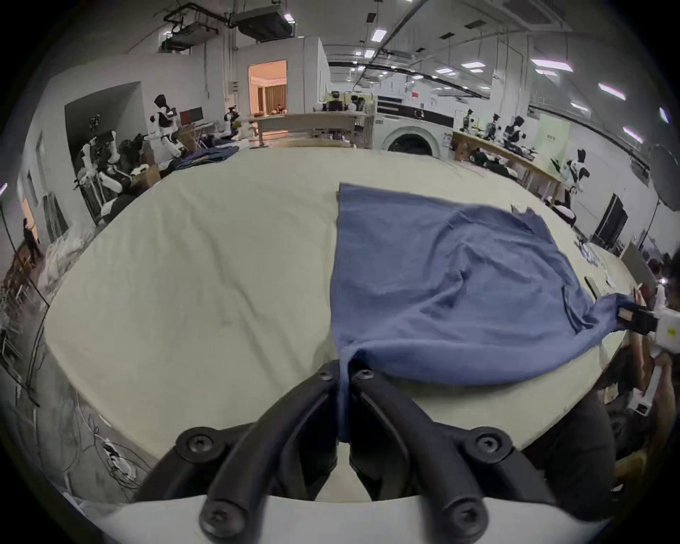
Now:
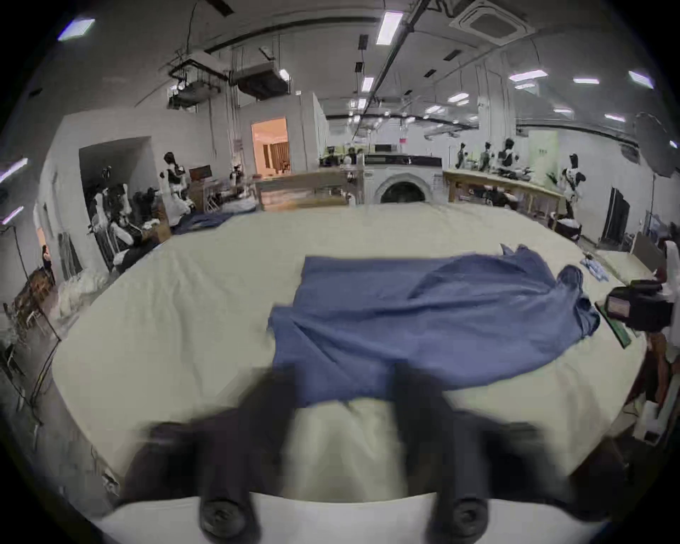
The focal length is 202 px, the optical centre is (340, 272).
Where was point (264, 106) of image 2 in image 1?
[263, 48]
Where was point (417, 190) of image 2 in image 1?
[425, 145]
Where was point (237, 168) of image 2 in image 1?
[232, 109]
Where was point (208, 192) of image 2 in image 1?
[199, 134]
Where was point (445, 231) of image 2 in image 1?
[459, 184]
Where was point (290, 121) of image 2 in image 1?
[291, 64]
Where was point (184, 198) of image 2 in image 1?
[174, 141]
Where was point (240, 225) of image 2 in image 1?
[249, 157]
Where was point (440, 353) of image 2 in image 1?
[477, 274]
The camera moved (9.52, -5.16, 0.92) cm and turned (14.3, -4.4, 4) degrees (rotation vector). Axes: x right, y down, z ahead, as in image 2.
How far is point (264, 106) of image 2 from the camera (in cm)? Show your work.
Same point in image 1: (263, 48)
Lens distortion: too large to triangulate
Depth by eye ≈ 443.4 cm
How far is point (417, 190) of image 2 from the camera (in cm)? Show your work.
Same point in image 1: (425, 145)
Lens distortion: too large to triangulate
Depth by eye ≈ 132.4 cm
